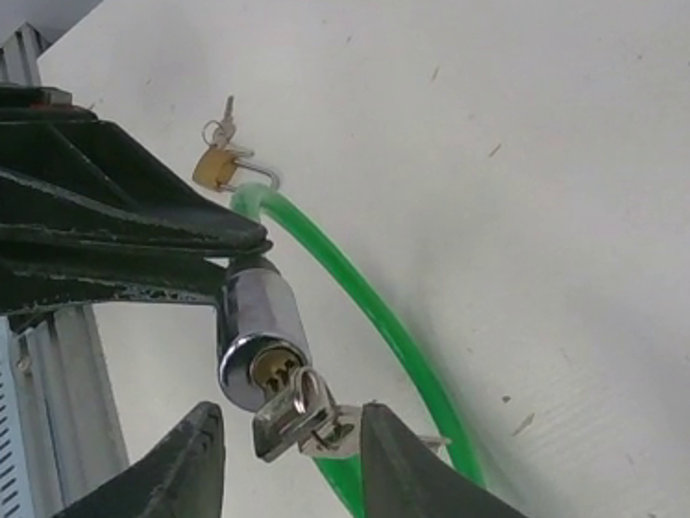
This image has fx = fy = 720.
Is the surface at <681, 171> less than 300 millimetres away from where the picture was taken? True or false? false
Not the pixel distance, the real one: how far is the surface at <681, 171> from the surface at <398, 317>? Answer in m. around 0.165 metres
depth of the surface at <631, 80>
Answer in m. around 0.423 metres
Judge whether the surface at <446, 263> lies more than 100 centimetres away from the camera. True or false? false
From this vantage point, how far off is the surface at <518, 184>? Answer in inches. around 16.7 inches
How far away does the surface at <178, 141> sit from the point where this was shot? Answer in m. around 0.586 metres
